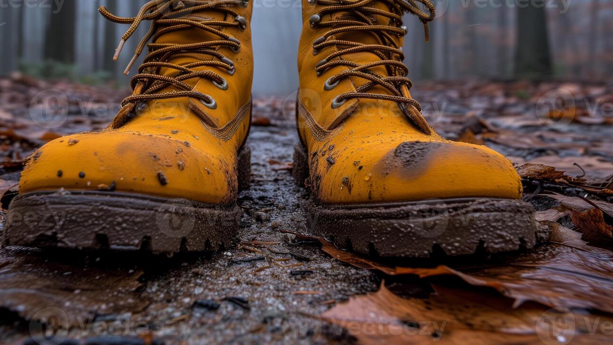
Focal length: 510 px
**Question:** Depth to pixel [228, 12], please. (in cm)
**Answer:** about 39.2 centimetres

**Question:** What's the spatial distance between the boot toe cap @ [133, 167] and the treaded outsole @ [125, 220] (cm)?
**Answer:** about 2.6 centimetres

**Question:** Estimate depth: the yellow leather boot @ [386, 132]. (in cm)
**Answer:** about 30.4 centimetres

**Question:** Work out how far pixel [504, 237] is from the camera's viewpoint. (in cm)
**Answer:** about 22.7 centimetres

**Question:** Range to the treaded outsole @ [125, 220] (cm)?
**Answer:** about 22.1 centimetres

**Question:** How far does the camera sit from the boot toe cap @ [133, 167] (cm)?
**Answer:** about 23.6 centimetres

**Question:** Is pixel [74, 195] less than 40 centimetres out from the lens? Reply YES or NO.
**Answer:** YES

